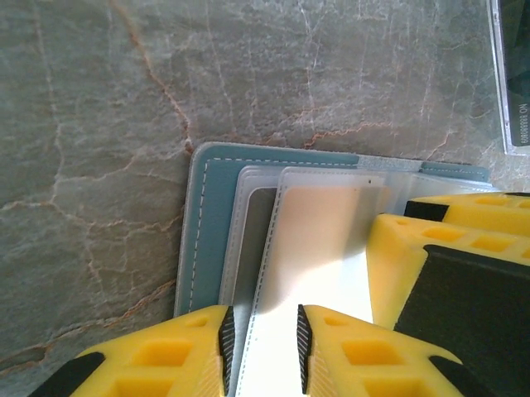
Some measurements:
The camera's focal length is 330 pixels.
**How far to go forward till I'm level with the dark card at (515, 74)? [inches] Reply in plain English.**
In the gripper's forward direction, the gap from the tips to the dark card at (515, 74) measures 3.3 inches.

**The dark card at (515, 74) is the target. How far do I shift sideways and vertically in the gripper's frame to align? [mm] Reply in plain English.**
The sideways and vertical offset from the gripper's axis to the dark card at (515, 74) is 110 millimetres to the right and 59 millimetres up.

